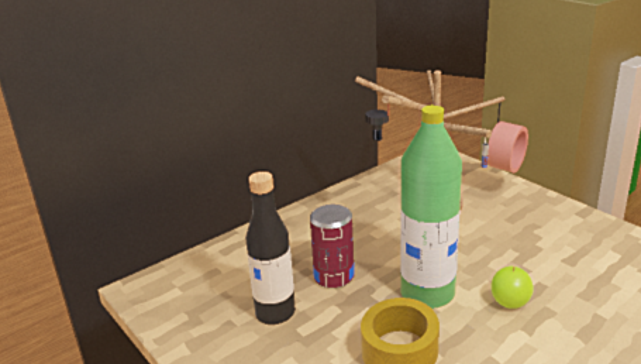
Between the bottle at (269, 256) and pixel (355, 41), the one lying at greater depth is pixel (355, 41).
From the lens, pixel (381, 244) is about 42.1 inches away.
Pixel (259, 226) lies at roughly 33.2 inches from the camera.
The photo places pixel (410, 288) at a depth of 35.9 inches.
The depth of pixel (578, 3) exceeds that of pixel (440, 289) by 37.4 inches.
Taking depth into account, the bottle at (269, 256) and pixel (578, 3) are 59.9 inches apart.
The distance from the camera to pixel (362, 217) is 45.3 inches.
